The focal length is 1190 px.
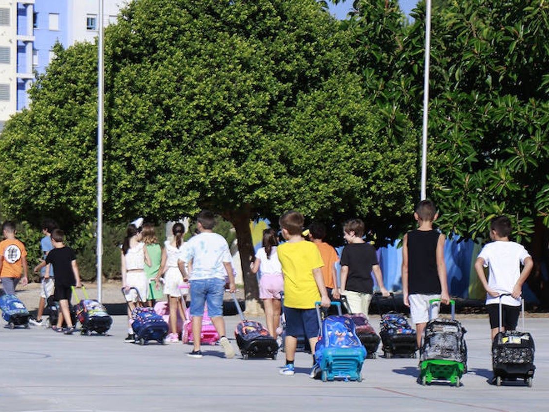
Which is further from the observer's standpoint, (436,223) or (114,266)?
(114,266)

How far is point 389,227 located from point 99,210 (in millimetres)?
8551

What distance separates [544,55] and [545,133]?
1833 mm

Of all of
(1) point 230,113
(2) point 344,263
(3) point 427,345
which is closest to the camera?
(3) point 427,345

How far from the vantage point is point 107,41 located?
1075 inches

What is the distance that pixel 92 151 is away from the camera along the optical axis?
26.7 metres

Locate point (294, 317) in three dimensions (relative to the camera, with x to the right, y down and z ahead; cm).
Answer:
(23, 124, 1321)

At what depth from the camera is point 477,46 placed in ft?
90.4

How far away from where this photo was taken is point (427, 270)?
13.0 meters

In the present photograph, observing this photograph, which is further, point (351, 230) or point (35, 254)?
point (35, 254)

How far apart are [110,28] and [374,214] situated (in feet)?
26.1

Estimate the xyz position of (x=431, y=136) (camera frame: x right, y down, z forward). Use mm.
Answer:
(3783, -1682, 28573)

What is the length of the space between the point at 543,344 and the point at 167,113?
11059 millimetres

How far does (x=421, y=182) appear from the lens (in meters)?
27.2

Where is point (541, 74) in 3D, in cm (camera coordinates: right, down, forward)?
(627, -309, 2788)

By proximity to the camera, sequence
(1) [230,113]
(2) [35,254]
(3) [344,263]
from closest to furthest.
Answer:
1. (3) [344,263]
2. (1) [230,113]
3. (2) [35,254]

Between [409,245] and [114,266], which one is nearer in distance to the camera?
[409,245]

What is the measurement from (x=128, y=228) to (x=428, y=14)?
11.3 meters

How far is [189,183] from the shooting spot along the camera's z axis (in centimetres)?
2625

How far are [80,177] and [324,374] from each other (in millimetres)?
15054

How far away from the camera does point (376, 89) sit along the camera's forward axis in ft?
94.4

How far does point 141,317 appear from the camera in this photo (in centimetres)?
1810

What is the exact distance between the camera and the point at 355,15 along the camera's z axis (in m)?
29.7
